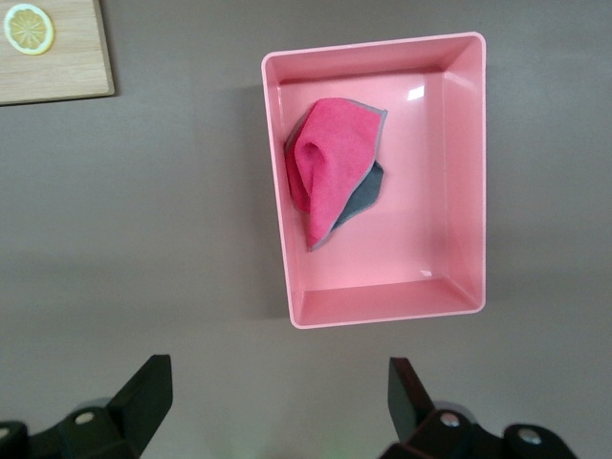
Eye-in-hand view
camera-to-point at (332, 98) distance	49.8 centimetres
greater camera distance (the point at (253, 277), the cloth at pixel (335, 167))	the point at (253, 277)
the point at (50, 410) z-depth	59.6 centimetres
viewer distance to the point at (94, 306)	56.0 centimetres
the bin at pixel (459, 172) depth	48.1 centimetres
camera depth of the point at (185, 143)	51.2 centimetres
the point at (583, 259) camera distance	54.3 centimetres
range the cloth at pixel (335, 167) to the point at (583, 259)	40.2 centimetres
